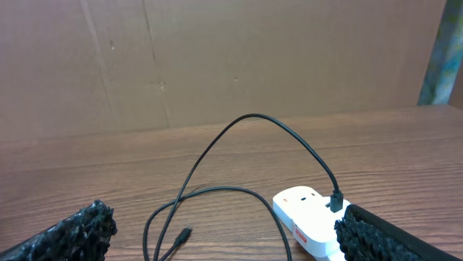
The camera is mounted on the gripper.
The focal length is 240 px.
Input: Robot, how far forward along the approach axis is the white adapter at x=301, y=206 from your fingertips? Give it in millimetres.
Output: Roughly 149 mm ahead of the tips.
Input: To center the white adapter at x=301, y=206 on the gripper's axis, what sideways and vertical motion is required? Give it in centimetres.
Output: It's 8.6 cm right and 13.3 cm down.
